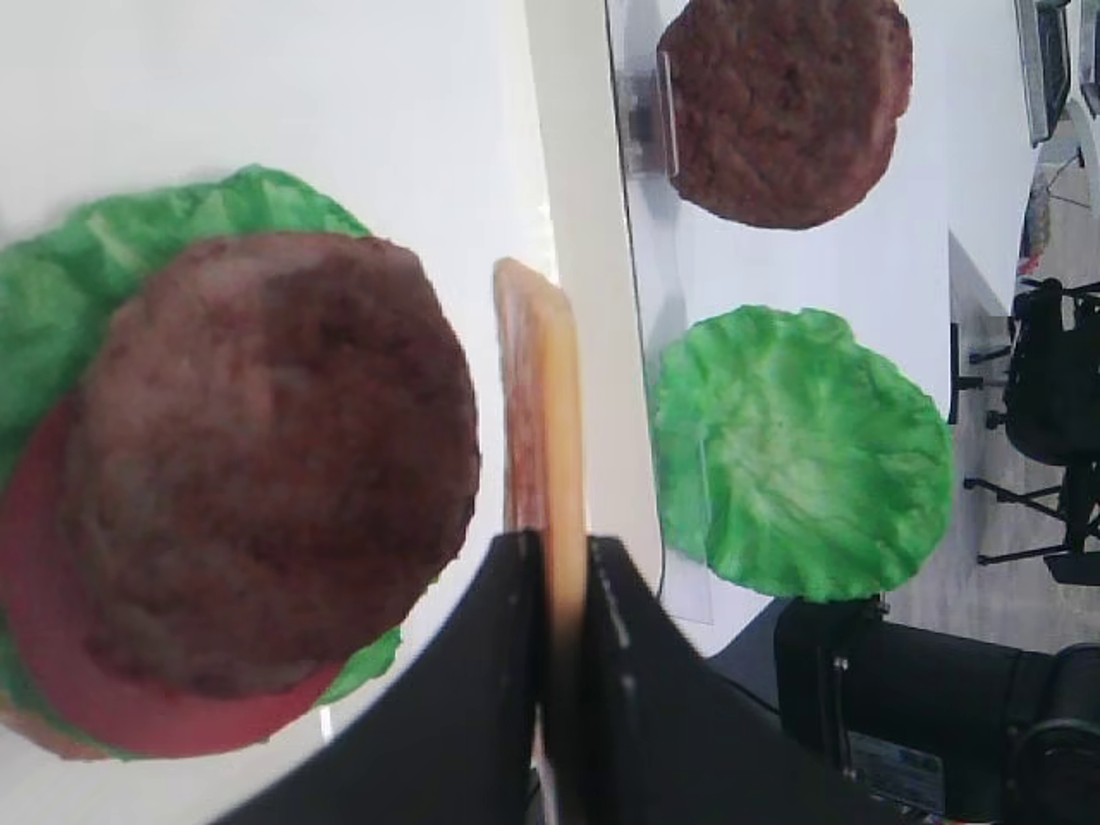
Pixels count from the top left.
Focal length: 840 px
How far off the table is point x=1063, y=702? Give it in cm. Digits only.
12.0

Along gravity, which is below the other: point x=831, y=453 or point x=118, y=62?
point x=118, y=62

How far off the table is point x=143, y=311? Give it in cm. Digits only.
4.2

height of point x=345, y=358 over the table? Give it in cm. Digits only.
4.3

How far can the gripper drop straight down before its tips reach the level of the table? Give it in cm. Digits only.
10.7

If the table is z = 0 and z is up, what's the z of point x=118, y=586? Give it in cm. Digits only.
4.4

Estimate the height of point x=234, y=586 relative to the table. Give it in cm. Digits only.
4.3

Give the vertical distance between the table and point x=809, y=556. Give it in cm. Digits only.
5.5

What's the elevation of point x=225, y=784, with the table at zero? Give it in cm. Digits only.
0.0

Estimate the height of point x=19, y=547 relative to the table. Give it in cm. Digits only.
2.9

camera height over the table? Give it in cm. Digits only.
18.1

